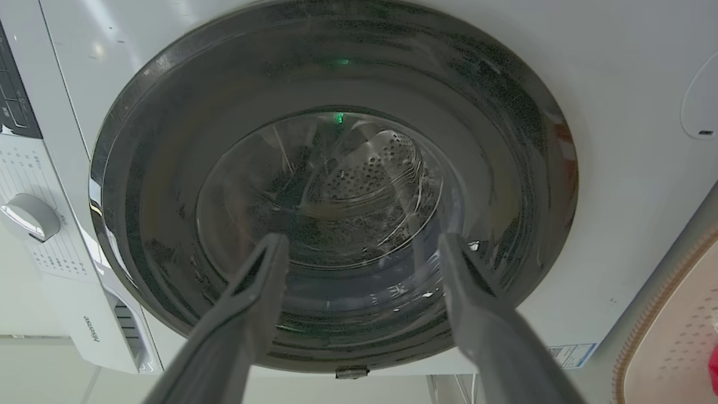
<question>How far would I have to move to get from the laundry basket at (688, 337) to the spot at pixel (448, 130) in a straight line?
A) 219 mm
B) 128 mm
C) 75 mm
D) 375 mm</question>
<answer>D</answer>
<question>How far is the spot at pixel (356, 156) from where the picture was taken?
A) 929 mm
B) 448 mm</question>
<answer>B</answer>
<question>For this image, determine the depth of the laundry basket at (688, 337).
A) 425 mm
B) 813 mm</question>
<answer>A</answer>
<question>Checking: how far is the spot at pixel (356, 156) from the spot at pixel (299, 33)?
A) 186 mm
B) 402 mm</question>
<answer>A</answer>
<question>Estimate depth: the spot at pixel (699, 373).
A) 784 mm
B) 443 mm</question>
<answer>B</answer>
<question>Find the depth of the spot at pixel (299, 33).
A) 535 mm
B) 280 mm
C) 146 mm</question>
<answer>B</answer>
